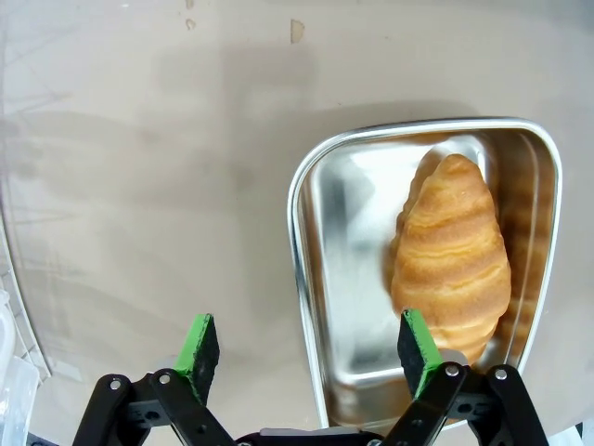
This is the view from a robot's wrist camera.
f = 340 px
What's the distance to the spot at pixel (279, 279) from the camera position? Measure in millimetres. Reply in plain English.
In this image, the depth of the spot at pixel (279, 279) is roughly 193 mm.
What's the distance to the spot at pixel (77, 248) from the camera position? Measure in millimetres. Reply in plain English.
In this image, the depth of the spot at pixel (77, 248) is roughly 186 mm.
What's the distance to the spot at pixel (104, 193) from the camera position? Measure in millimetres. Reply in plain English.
In this image, the depth of the spot at pixel (104, 193) is roughly 175 mm.
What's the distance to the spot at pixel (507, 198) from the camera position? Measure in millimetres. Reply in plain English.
In this image, the depth of the spot at pixel (507, 198) is roughly 165 mm.
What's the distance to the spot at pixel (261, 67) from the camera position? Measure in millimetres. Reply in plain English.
In this image, the depth of the spot at pixel (261, 67) is roughly 155 mm.
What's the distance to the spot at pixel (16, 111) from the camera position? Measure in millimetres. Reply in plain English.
In this image, the depth of the spot at pixel (16, 111) is roughly 155 mm.
